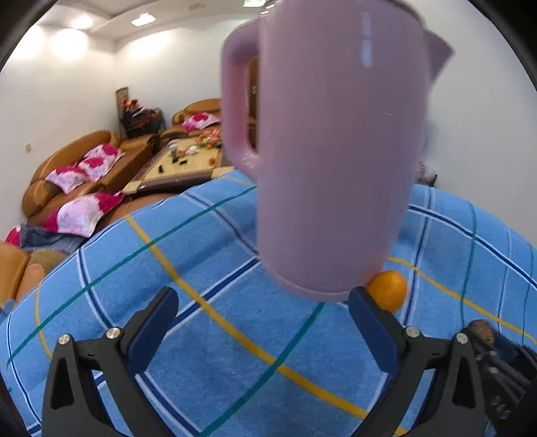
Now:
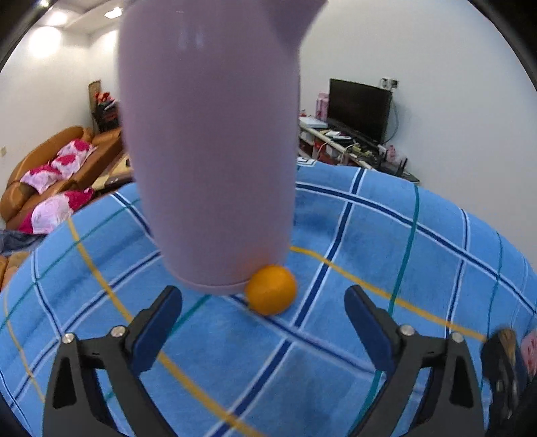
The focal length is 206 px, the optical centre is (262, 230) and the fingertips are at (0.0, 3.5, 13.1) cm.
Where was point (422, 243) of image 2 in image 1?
[480, 253]
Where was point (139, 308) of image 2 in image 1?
[246, 321]
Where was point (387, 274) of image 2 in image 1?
[457, 279]
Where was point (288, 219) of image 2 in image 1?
[396, 231]
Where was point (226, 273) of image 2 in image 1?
[342, 280]
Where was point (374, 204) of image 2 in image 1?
[445, 219]
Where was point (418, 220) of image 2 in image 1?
[476, 232]
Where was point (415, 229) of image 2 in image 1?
[475, 240]
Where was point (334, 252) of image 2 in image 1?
[417, 260]
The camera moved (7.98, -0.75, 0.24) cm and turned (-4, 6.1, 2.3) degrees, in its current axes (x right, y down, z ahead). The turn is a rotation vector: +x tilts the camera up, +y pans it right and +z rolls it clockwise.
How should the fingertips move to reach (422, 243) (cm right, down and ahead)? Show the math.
In image 1: (480, 253)
Lens distortion: too large to triangulate
Depth by eye ≈ 16.0 cm
Right of the camera ≈ 15.9 cm
Down from the camera ≈ 1.4 cm
Offset = (right, down, depth) - fingertips = (15.9, 1.4, 16.0) - (0.0, 3.5, 13.1) = (15.9, -2.1, 2.9) cm
If I closed now, would that point be between the fingertips? no
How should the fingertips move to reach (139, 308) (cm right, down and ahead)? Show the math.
In image 1: (246, 321)
Lens distortion: too large to triangulate
Depth by eye ≈ 14.1 cm
Right of the camera ≈ -10.3 cm
Down from the camera ≈ 6.6 cm
Offset = (right, down, depth) - fingertips = (-10.3, 6.6, 14.1) - (0.0, 3.5, 13.1) = (-10.3, 3.1, 1.0) cm
If I closed now, would that point be between the fingertips? no
